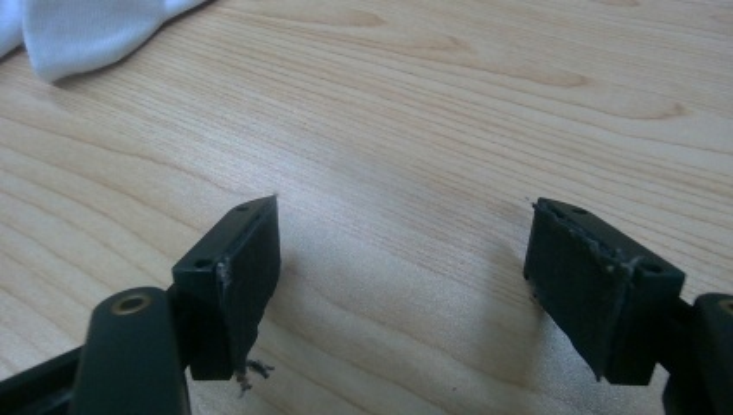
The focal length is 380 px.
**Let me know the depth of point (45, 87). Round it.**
Approximately 6 inches

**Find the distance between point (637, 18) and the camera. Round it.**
Approximately 6 inches

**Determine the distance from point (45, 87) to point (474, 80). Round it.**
Approximately 6 inches

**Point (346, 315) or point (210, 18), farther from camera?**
Point (210, 18)

